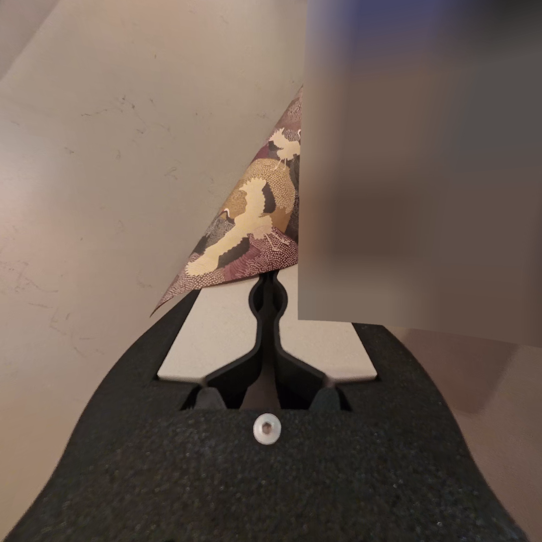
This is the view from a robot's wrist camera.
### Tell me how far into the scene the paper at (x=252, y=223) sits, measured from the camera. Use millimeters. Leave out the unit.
100

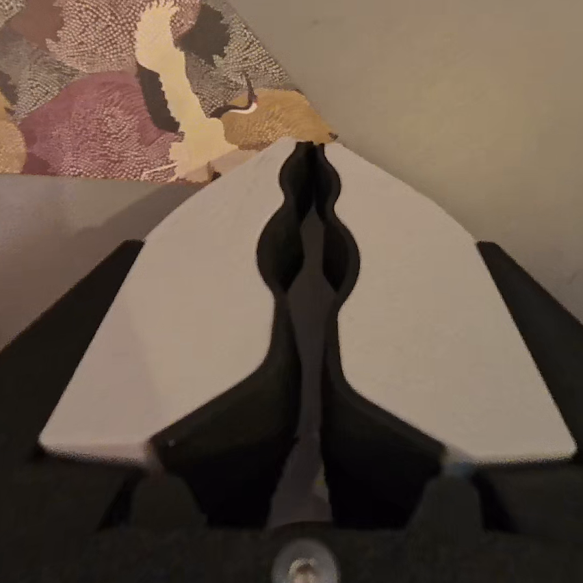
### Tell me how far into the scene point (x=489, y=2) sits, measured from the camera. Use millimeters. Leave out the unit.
135

